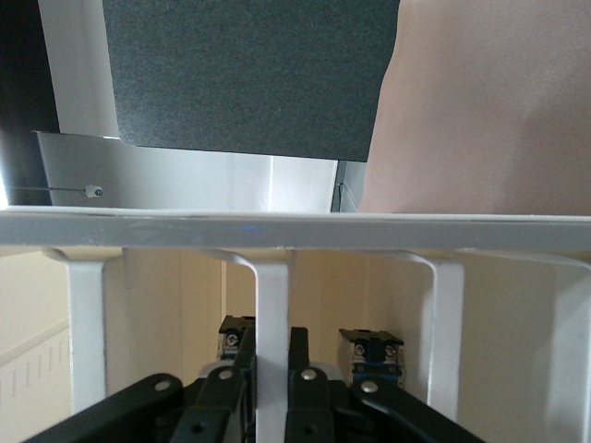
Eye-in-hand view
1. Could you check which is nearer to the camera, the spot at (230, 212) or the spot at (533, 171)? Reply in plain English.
The spot at (230, 212) is in front.
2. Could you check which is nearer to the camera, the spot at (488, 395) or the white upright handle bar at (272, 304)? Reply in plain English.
The white upright handle bar at (272, 304) is in front.
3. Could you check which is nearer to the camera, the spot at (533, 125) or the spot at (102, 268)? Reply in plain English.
The spot at (102, 268) is in front.
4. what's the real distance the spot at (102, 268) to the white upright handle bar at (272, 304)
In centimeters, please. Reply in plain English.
6.2 centimetres or so.
